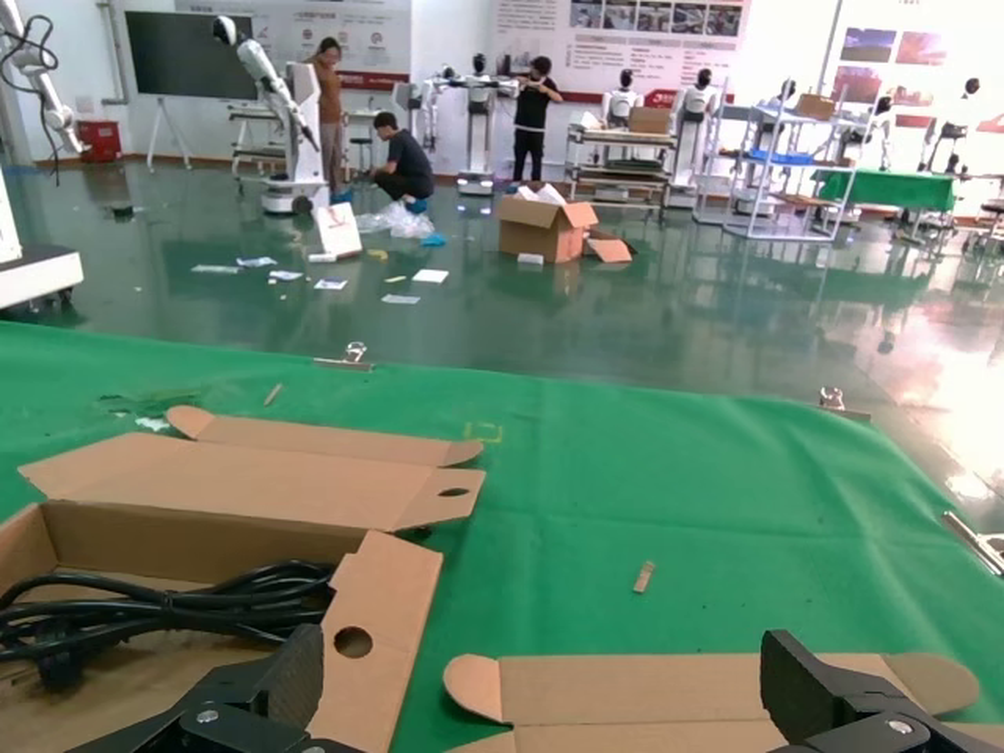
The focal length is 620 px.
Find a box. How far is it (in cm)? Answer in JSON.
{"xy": [542, 228], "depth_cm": 410.4}
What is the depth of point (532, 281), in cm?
379.2
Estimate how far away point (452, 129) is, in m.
5.728
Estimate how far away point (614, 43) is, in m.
5.334
